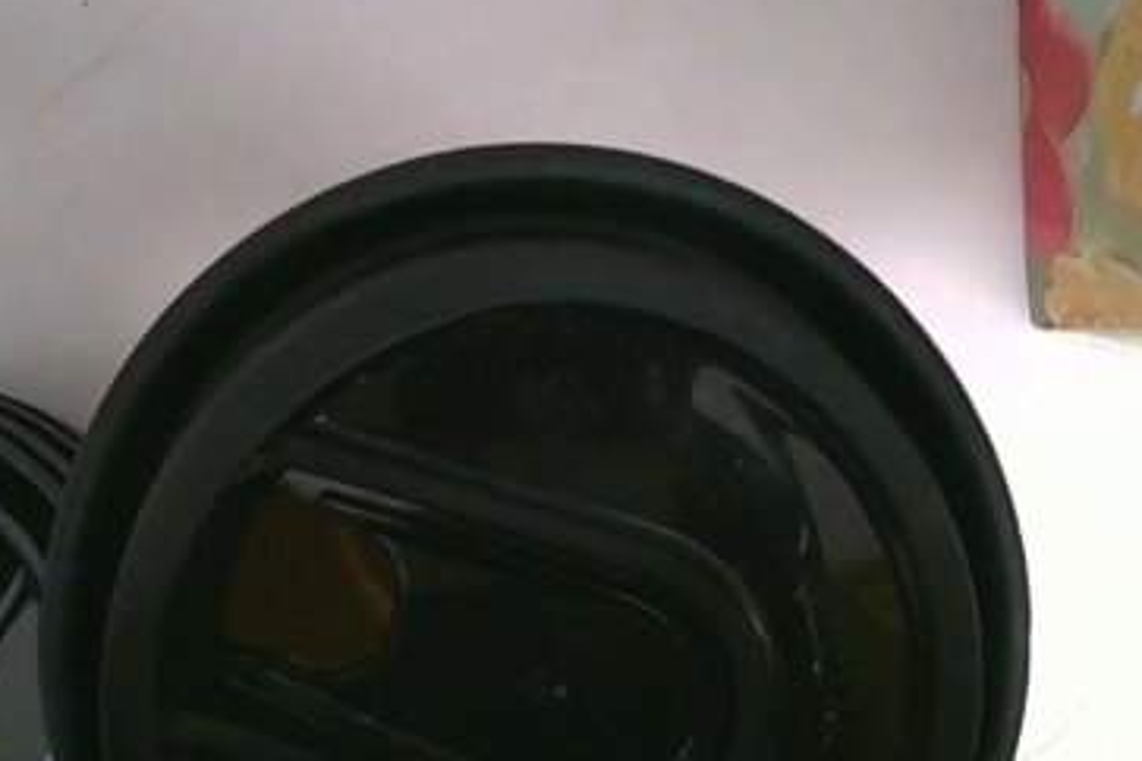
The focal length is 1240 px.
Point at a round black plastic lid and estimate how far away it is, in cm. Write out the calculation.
Location: (536, 617)
Endpoints: (45, 635), (1024, 635)
Size in pixels = 1024 - 45 = 979 px
True size ≈ 8.3 cm
Distance from the camera = focal length * true size / size in pixels = 1240 * 8.3 / 979 = 10.5 cm
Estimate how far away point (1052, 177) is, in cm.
21.0
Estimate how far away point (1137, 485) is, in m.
0.225
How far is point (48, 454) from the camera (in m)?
0.176
